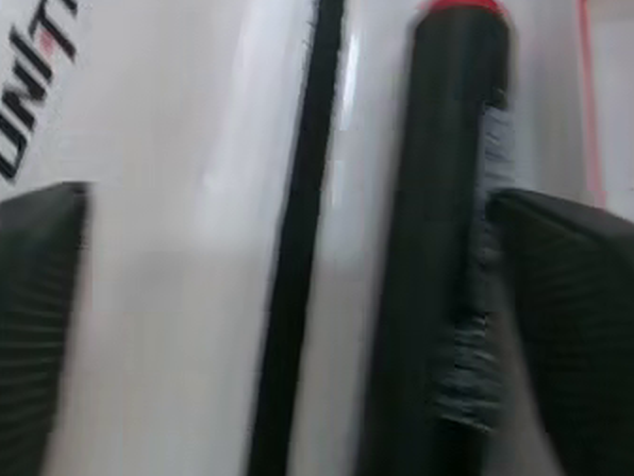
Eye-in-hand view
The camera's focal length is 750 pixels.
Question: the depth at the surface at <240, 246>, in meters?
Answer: ~0.12 m.

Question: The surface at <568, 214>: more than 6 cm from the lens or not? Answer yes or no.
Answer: Yes.

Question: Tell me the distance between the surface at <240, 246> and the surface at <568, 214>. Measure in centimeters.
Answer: ~5 cm.

